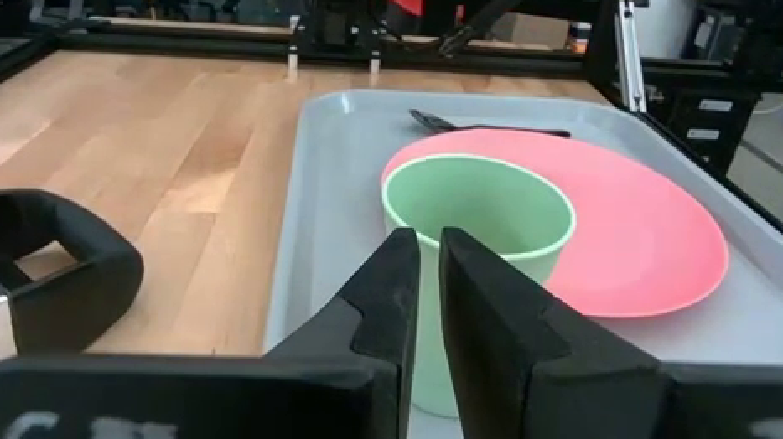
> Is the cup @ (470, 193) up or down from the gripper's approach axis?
down
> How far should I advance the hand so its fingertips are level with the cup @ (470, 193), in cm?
15.0 cm
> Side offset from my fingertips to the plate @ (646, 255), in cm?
right by 18.6 cm
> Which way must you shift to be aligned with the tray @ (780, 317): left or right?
right
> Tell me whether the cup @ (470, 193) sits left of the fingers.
nope
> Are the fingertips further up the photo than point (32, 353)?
yep
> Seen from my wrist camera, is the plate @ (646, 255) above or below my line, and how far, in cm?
down by 14.7 cm
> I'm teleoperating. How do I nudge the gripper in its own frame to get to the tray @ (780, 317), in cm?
right by 25.3 cm, down by 16.3 cm, forward by 19.9 cm
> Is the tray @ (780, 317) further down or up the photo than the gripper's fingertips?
down
